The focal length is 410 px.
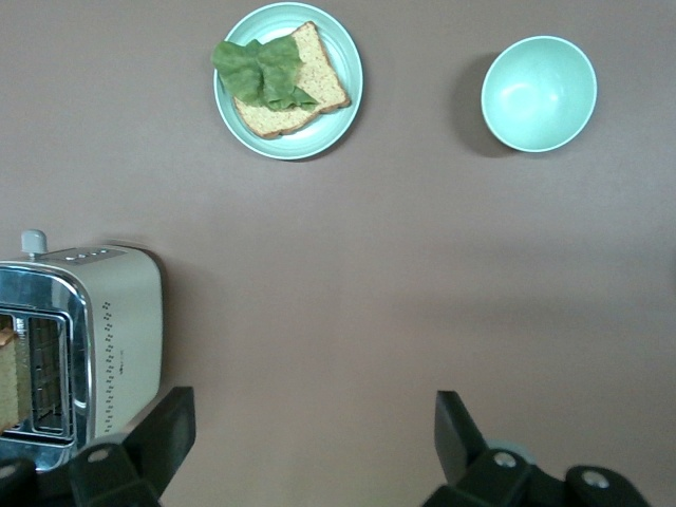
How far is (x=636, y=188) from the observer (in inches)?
21.69

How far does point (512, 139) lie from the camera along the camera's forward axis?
52.9cm

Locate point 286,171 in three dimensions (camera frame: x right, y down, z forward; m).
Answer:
(-0.077, -0.123, 0.582)

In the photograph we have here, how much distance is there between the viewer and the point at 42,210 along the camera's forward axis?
617 mm

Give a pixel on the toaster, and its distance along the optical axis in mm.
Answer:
[79, 338], 450 mm

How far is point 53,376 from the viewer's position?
0.49 metres

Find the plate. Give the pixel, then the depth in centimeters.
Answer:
(330, 129), 56.1 centimeters

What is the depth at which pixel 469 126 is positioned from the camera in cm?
55.5

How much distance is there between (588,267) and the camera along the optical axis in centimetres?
57.1

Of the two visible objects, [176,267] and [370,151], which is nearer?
[370,151]

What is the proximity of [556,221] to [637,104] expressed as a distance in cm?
18.0

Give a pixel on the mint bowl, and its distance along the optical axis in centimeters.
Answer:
(539, 93), 53.5 centimeters

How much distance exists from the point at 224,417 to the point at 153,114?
472 mm

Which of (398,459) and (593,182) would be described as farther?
(398,459)

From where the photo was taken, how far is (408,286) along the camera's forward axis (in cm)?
59.4

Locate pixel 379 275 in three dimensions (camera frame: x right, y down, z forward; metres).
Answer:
(0.056, 0.025, 0.595)

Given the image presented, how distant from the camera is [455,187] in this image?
568 mm

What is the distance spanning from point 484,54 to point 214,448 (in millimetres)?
711

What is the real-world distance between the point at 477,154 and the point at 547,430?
16.66 inches
